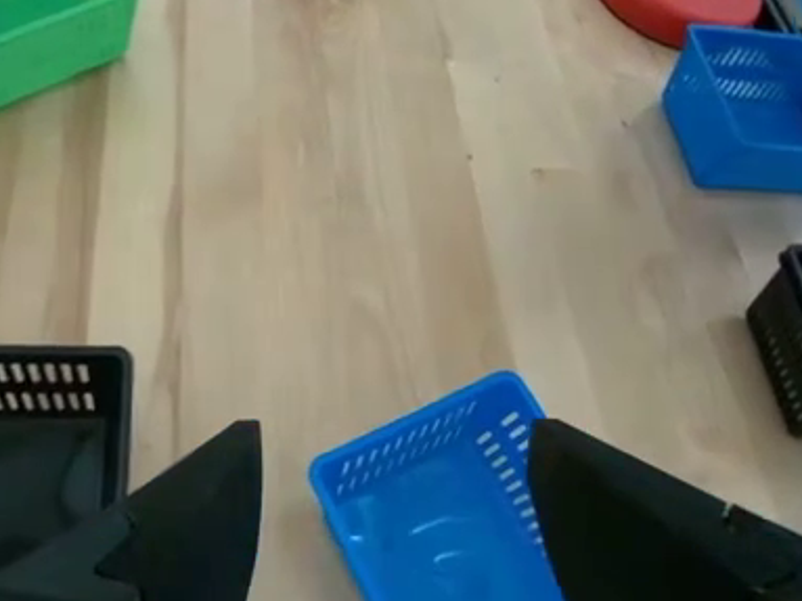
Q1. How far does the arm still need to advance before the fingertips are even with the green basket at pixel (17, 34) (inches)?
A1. 11.7 in

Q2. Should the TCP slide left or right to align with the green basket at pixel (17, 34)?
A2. left

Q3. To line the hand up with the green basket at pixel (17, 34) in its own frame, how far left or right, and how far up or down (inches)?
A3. 7.1 in to the left and 3.1 in up

